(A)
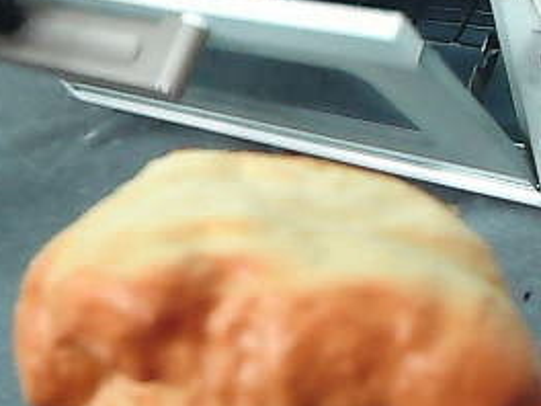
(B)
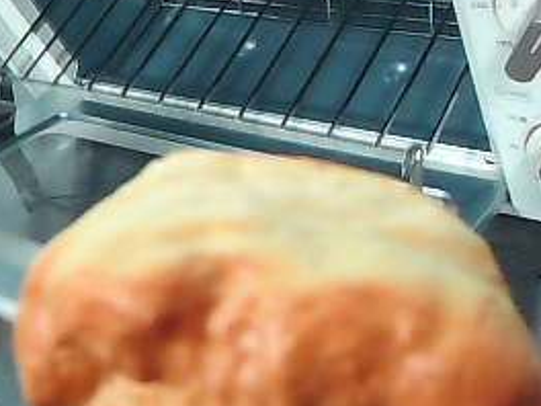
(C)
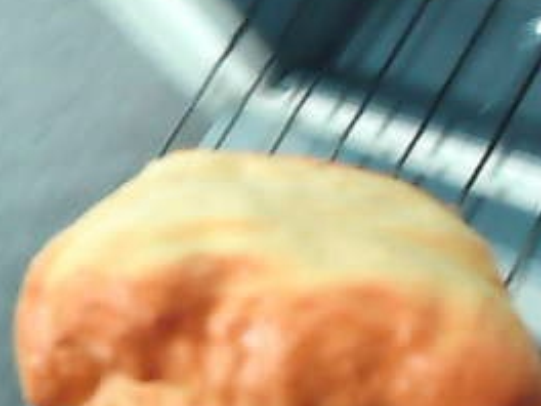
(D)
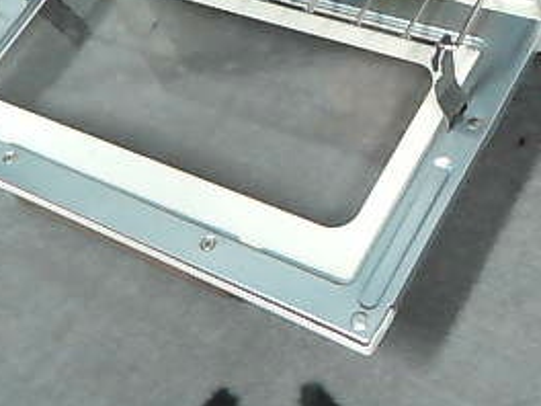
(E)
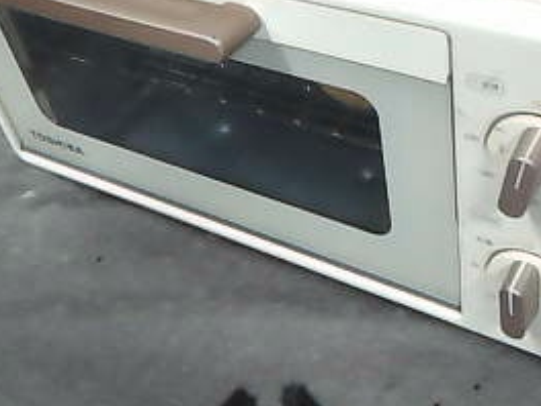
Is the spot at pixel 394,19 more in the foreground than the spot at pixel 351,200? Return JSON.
{"value": true}

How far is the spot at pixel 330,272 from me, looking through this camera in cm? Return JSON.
{"value_cm": 47.1}

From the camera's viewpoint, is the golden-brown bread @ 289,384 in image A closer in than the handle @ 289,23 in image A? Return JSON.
{"value": true}

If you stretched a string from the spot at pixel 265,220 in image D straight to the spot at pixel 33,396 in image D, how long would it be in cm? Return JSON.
{"value_cm": 13.6}

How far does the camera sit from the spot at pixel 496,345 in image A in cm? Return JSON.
{"value_cm": 8.2}

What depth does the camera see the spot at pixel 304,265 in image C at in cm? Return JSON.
{"value_cm": 8.1}

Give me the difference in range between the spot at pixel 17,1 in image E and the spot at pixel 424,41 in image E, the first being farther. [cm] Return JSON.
{"value_cm": 8.4}

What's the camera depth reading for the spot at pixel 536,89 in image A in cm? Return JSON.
{"value_cm": 33.7}

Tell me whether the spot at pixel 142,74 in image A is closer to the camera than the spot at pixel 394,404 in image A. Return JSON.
{"value": false}

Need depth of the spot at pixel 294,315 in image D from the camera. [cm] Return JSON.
{"value_cm": 36.5}

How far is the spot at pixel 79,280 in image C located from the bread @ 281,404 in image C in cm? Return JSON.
{"value_cm": 2.1}

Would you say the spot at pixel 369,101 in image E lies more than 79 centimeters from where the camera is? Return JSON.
{"value": false}

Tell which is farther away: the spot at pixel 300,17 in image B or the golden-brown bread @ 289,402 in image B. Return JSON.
{"value": "spot at pixel 300,17 in image B"}

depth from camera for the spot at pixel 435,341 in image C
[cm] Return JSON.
{"value_cm": 7.8}

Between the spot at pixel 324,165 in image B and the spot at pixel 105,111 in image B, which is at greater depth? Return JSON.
{"value": "spot at pixel 105,111 in image B"}

